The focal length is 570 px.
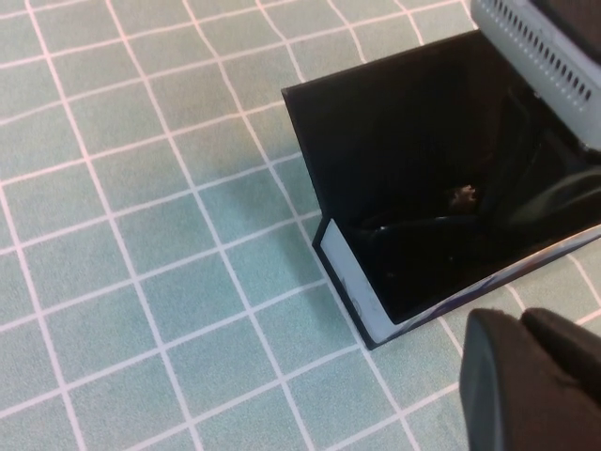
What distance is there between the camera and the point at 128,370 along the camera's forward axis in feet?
0.915

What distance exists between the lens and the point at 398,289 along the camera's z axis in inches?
11.19

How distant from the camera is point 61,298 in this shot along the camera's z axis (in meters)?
0.290

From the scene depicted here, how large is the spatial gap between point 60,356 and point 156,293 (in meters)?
0.054

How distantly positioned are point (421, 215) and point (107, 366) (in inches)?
6.86

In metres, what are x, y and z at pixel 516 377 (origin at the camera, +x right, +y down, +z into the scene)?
(0.032, 0.021, 0.085)

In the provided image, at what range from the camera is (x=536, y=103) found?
243mm

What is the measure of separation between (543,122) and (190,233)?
0.185 m

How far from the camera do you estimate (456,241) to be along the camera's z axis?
29.3 centimetres

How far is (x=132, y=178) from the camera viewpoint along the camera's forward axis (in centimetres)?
32.5

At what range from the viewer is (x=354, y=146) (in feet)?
0.945

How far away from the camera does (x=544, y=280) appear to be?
328mm

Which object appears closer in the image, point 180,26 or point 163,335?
point 163,335

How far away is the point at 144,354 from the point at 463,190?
0.186m

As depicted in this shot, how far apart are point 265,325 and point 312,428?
5.6cm

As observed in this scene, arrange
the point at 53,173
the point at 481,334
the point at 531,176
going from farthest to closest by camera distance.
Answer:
the point at 53,173
the point at 531,176
the point at 481,334

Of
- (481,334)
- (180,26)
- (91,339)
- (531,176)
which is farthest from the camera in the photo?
(180,26)

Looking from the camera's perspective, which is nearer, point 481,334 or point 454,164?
point 481,334

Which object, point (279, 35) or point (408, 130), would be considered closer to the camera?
point (408, 130)

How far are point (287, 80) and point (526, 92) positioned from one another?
0.545ft

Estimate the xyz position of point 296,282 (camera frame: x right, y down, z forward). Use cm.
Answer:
(-0.1, 2.6, 30.9)

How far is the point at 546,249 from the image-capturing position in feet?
0.988

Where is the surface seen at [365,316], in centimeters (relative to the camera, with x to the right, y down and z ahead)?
(3.5, 4.2, 28.8)
